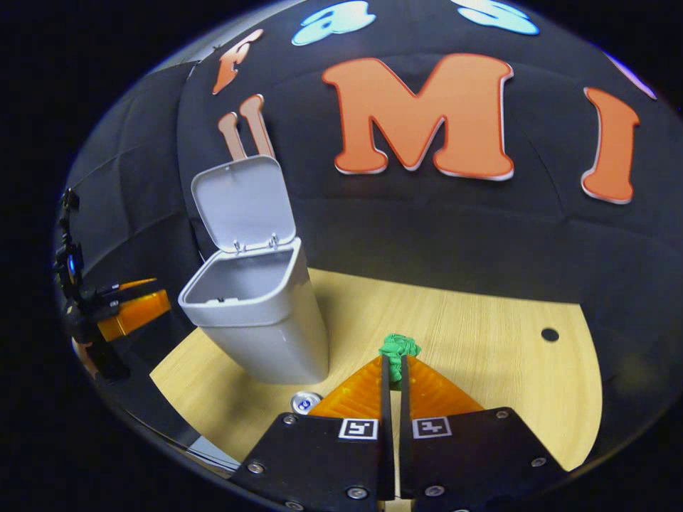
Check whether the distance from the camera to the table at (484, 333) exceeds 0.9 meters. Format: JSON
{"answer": false}
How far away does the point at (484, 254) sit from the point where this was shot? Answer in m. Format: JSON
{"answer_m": 0.453}
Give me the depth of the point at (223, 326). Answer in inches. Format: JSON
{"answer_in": 11.7}
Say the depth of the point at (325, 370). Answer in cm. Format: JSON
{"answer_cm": 41.7}
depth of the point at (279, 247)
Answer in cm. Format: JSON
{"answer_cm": 45.5}
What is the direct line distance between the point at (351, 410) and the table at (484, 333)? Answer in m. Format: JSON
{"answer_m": 0.494}
